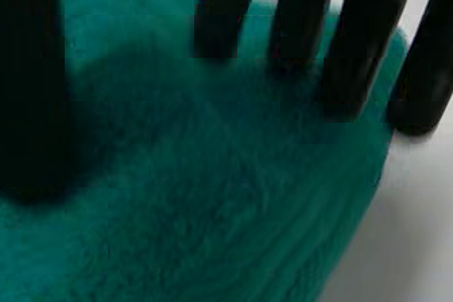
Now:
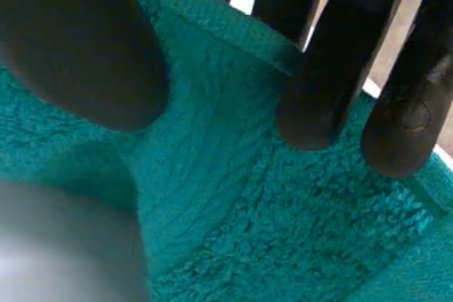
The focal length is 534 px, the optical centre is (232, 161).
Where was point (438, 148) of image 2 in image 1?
out of view
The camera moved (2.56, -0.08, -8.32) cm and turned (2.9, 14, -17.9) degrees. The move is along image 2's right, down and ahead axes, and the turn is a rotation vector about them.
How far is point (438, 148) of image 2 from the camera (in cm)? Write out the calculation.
In image 1: out of view, so can't triangulate
Estimated depth ≈ 66.9 cm
